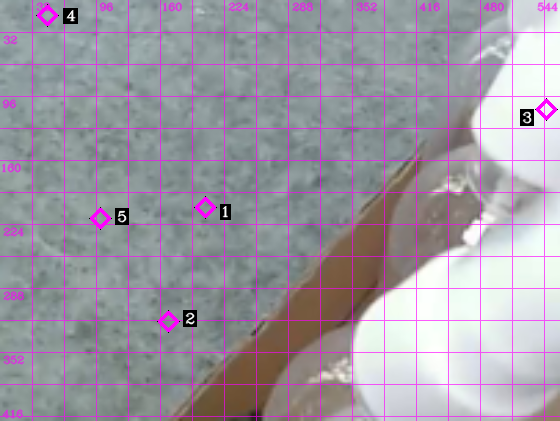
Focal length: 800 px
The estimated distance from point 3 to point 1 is seventeen centimetres.
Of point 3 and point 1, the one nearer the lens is point 3.
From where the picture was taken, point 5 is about twenty-nine centimetres away.
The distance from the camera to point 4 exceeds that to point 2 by eleven centimetres.
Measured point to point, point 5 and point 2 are five centimetres apart.
